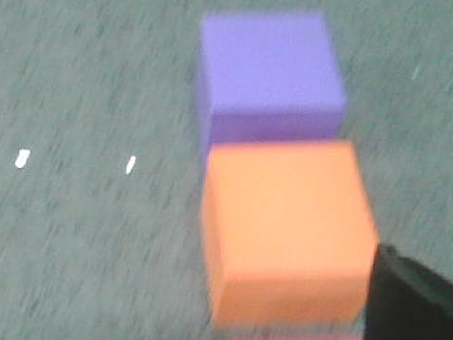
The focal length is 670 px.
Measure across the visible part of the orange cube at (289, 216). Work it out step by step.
Physical span ≈ 7.9 cm
Opposite edges: (286, 143), (294, 323)
Span in the image = sqrt((294 - 286)^2 + (323 - 143)^2) = 180 px
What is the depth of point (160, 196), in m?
0.34
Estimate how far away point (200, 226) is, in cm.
33.4
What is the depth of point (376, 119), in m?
0.37
